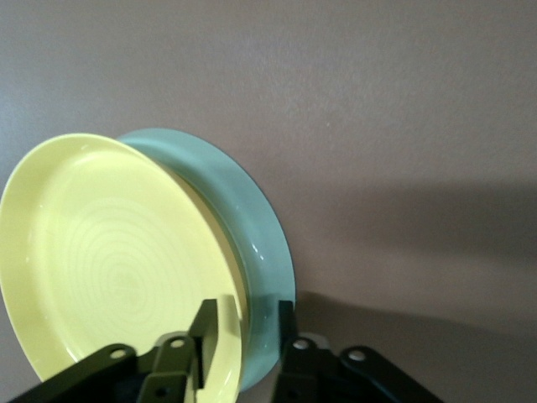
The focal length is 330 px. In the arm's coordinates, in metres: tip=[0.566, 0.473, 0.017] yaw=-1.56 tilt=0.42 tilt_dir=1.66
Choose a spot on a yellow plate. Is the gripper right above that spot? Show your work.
Yellow plate: pixel (114, 252)
Spot straight below the gripper: (249, 321)
Error right in the picture ~ -0.099 m
Error up in the picture ~ 0.023 m
Picture right, in the arm's axes = (cos(yaw), sin(yaw)) = (cos(-1.56), sin(-1.56)) = (0.011, -1.000)
Picture up, in the arm's axes = (-sin(yaw), cos(yaw)) = (1.000, 0.011)
Move = error right * picture right + error up * picture up = -0.099 * (0.011, -1.000) + 0.023 * (1.000, 0.011) = (0.022, 0.099) m
Goal = tip + move = (0.566, 0.473) + (0.022, 0.099) = (0.588, 0.572) m
Length of the move = sqrt(0.022**2 + 0.099**2) = 0.101 m
Lined up (within 0.02 m)? 0.101 >= 0.02, so no
